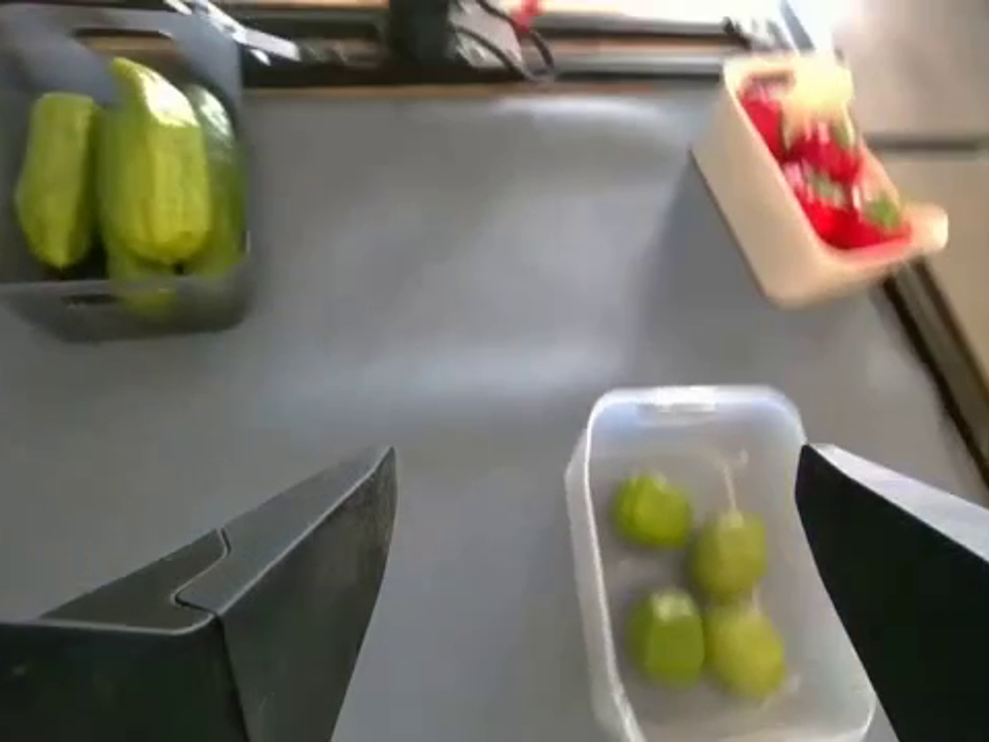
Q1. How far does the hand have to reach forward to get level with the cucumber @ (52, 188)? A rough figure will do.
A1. About 31 cm, forward only.

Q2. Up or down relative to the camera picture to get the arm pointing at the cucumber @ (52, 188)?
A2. Go up to aim at the cucumber @ (52, 188).

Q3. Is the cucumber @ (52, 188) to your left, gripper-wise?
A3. yes

